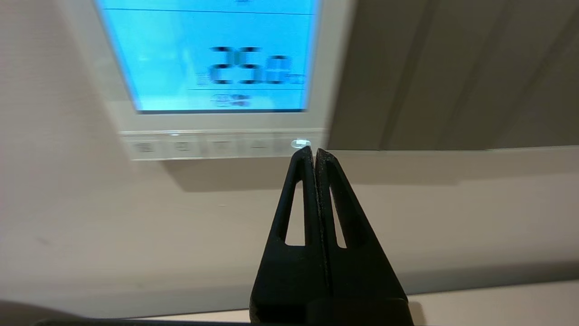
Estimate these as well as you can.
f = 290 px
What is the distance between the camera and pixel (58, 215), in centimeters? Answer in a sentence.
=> Pixel (58, 215) is at a depth of 17.9 cm.
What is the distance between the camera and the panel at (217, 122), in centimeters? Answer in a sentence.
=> The panel at (217, 122) is at a depth of 11.9 cm.
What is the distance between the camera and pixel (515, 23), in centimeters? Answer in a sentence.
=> Pixel (515, 23) is at a depth of 10.4 cm.
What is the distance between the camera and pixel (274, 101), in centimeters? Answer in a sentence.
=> Pixel (274, 101) is at a depth of 11.4 cm.
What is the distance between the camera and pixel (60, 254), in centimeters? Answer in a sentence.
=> Pixel (60, 254) is at a depth of 21.2 cm.
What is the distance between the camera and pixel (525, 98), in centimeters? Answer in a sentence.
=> Pixel (525, 98) is at a depth of 12.7 cm.
